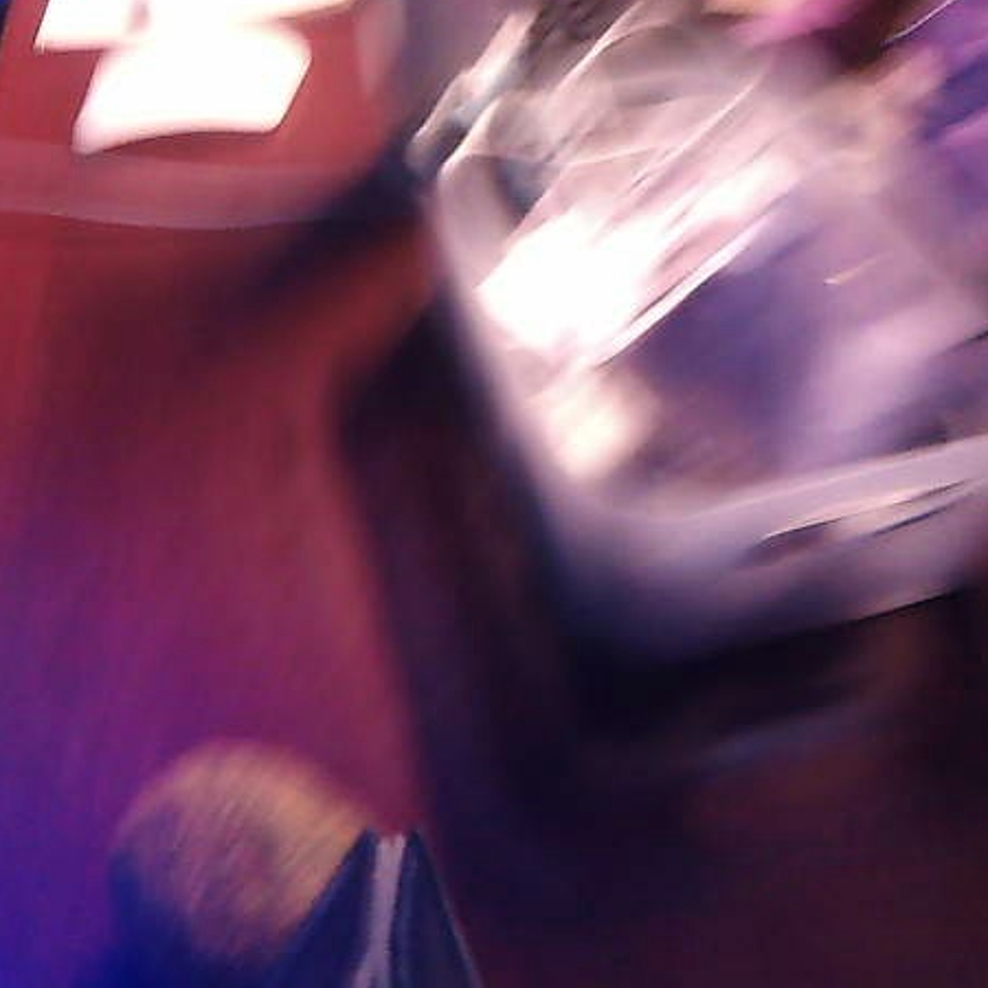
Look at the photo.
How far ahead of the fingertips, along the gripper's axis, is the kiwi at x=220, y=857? Something like 83 millimeters.
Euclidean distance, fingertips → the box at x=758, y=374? My estimate: 222 millimeters.
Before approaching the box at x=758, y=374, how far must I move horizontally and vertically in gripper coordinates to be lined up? Move 84 millimeters to the right and 49 millimeters down.
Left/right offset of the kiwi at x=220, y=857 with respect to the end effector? Something like 52 millimeters to the left.
